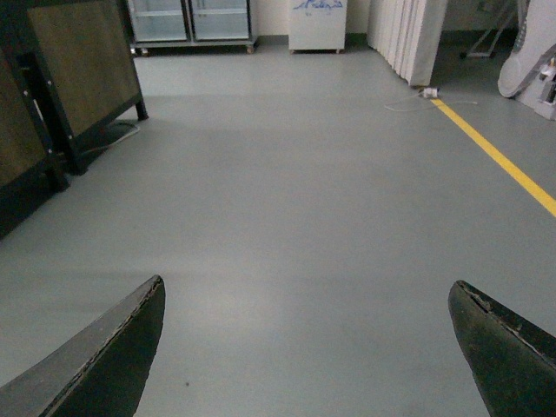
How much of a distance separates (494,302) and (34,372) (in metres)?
0.102

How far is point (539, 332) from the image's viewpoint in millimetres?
75

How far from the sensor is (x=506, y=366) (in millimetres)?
77

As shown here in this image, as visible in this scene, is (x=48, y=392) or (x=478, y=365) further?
(x=478, y=365)

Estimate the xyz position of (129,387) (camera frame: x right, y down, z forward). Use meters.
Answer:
(-0.035, 0.041, 0.080)

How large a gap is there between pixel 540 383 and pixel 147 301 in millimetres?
87

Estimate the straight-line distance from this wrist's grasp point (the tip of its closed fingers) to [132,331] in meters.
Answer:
0.047

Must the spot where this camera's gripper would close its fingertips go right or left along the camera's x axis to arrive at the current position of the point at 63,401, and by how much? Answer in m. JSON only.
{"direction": "left", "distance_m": 0.045}

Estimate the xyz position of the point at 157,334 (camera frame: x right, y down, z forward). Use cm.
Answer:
(-3.3, 3.3, 9.3)

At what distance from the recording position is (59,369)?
64 mm

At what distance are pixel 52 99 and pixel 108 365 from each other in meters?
1.438

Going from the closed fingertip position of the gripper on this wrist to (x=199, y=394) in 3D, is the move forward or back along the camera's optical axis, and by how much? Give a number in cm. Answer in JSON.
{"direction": "forward", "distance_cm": 53.4}

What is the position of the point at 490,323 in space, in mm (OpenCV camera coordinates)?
(50, 26, 81)

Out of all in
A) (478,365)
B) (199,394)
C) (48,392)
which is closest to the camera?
(48,392)

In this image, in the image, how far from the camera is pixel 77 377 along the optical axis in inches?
2.48

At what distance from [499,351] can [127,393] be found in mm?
86

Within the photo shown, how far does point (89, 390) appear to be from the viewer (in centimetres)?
6.6

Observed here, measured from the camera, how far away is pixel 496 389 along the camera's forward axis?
8.1 centimetres

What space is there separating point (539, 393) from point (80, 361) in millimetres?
91

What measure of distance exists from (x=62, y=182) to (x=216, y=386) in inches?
40.52

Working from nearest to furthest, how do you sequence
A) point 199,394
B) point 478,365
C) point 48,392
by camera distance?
point 48,392 < point 478,365 < point 199,394

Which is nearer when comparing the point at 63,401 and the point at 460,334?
the point at 63,401

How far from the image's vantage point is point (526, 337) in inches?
2.88

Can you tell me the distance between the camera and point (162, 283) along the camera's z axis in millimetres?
96

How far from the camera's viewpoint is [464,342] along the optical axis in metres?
0.091

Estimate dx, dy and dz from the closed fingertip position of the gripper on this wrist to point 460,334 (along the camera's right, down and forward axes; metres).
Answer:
(0.042, 0.011, -0.007)

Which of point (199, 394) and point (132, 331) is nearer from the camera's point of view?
point (132, 331)
